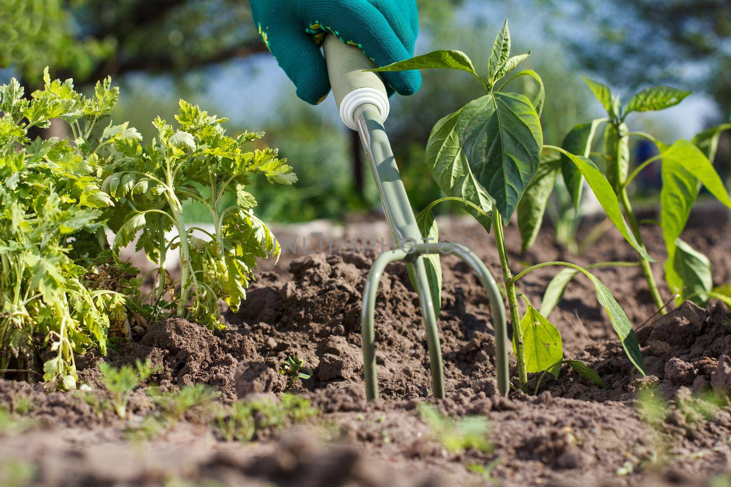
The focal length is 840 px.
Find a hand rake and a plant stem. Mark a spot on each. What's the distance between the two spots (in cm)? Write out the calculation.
Hand rake: at (400, 216), depth: about 53.8 cm
Plant stem: at (511, 301), depth: about 57.9 cm
Offset across the image: about 9.7 cm
Depth offset = 57.9 - 53.8 = 4.1 cm
Distance = sqrt(offset across the image^2 + depth offset^2) = sqrt(9.7^2 + 4.1^2) = 10.5 cm
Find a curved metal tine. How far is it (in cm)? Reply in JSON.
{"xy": [494, 304], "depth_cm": 50.7}
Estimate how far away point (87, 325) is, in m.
0.555
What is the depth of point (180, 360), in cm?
58.7
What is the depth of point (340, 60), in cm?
62.4
